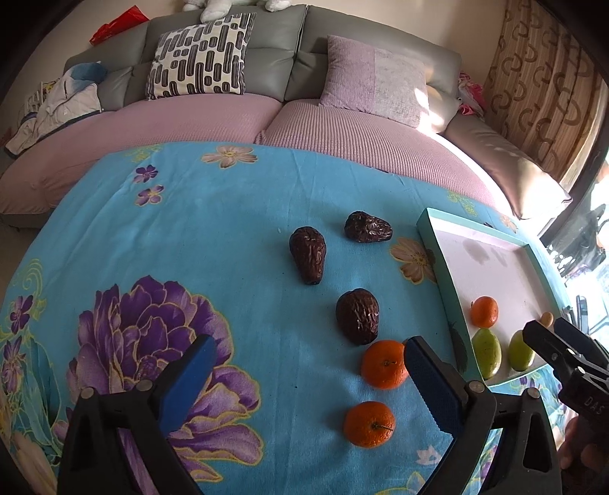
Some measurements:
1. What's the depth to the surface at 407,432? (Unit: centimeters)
13.9 cm.
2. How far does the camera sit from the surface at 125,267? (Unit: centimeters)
17.7 cm.
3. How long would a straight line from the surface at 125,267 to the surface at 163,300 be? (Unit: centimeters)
6.5 cm.
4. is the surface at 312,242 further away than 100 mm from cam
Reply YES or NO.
YES.
